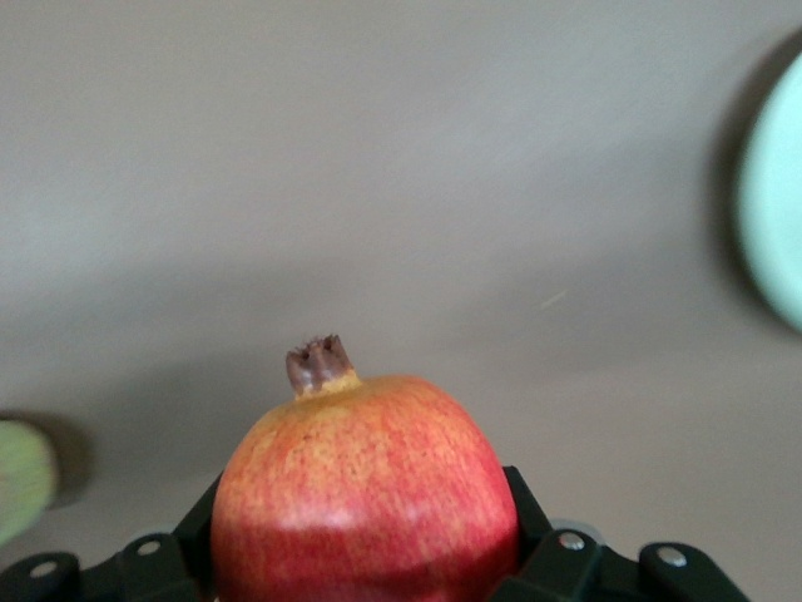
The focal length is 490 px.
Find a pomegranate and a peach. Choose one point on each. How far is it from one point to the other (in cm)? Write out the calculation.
Pomegranate: pixel (365, 491), depth ≈ 10.0 cm
Peach: pixel (19, 477), depth ≈ 28.1 cm
Offset across the image ≈ 22.6 cm
Depth offset = 28.1 − 10.0 = 18.1 cm
Straight-line distance = √(offset across the image² + depth offset²) = √(22.6² + 18.1²) = 29.0 cm
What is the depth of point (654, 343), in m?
0.338
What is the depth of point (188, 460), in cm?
32.8
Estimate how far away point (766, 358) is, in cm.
34.7
